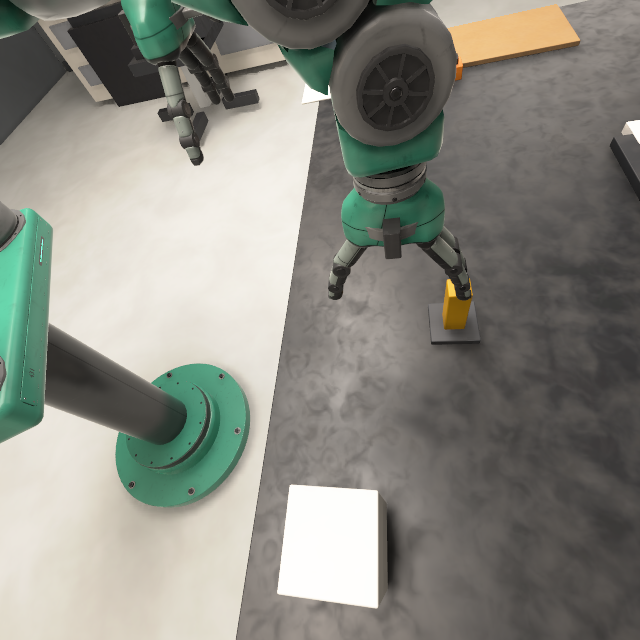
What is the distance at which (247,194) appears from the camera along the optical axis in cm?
210.7

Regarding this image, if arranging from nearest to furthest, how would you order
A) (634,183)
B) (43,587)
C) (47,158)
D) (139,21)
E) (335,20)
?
(335,20), (139,21), (634,183), (43,587), (47,158)

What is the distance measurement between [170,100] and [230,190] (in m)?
1.860

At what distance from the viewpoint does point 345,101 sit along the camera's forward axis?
201mm

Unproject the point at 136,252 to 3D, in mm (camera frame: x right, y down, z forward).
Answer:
(-1067, -393, 2053)

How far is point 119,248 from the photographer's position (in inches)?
83.04

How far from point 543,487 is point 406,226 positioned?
358 millimetres

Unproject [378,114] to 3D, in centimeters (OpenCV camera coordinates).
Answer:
(3.4, -12.1, 20.7)

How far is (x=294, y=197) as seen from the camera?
6.549ft

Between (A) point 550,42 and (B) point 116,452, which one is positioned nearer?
(A) point 550,42

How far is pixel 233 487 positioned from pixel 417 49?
1.336 m

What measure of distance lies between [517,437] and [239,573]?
1045mm

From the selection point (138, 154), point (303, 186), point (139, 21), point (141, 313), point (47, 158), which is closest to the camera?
point (139, 21)

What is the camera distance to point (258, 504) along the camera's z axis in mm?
479

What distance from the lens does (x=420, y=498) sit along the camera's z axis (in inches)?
17.36

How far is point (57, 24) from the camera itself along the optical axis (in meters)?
2.745

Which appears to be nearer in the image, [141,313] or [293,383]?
[293,383]

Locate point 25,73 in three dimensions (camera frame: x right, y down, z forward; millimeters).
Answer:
(-3016, -2524, 3615)

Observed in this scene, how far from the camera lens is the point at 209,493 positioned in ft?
4.090

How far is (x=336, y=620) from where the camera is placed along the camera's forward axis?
0.398 metres

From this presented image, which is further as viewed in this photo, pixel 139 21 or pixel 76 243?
pixel 76 243

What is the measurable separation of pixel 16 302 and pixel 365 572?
751mm

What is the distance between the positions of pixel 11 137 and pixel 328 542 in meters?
4.712
